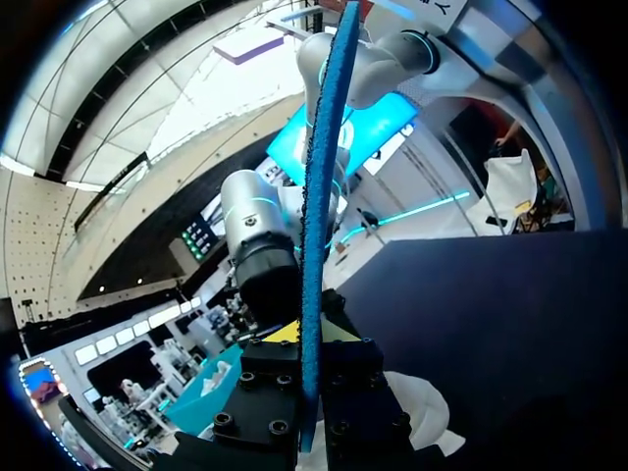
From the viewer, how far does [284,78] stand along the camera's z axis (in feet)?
15.243

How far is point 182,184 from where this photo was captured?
5363 millimetres

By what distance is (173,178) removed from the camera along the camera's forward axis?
17.755 ft

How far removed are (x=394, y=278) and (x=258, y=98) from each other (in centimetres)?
654.0

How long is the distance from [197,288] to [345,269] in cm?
530.5

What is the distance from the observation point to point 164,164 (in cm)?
532.9

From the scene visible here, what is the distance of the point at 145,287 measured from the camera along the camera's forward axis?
17.999ft

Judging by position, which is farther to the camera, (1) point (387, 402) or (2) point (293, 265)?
(2) point (293, 265)

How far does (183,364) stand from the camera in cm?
414.3

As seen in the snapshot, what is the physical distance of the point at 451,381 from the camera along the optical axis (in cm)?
16.8

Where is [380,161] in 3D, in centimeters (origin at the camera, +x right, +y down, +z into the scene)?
(142.4, -165.4, 396.9)

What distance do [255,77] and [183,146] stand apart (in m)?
3.300

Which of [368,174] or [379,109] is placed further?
[368,174]

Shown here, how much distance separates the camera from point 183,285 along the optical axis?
6362 mm

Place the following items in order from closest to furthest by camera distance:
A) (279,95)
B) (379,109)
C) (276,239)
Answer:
1. (276,239)
2. (379,109)
3. (279,95)

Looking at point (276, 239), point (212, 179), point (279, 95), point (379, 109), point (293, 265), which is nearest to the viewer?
point (293, 265)

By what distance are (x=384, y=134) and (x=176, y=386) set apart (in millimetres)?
5731

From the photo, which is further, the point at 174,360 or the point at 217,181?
the point at 217,181

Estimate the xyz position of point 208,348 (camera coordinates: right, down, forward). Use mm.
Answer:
(-3343, 3498, 5445)

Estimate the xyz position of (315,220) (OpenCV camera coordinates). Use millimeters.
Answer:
(1, -6, 61)

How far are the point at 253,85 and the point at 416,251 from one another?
629.0cm

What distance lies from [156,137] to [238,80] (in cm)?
308.8

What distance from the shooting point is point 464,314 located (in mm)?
248
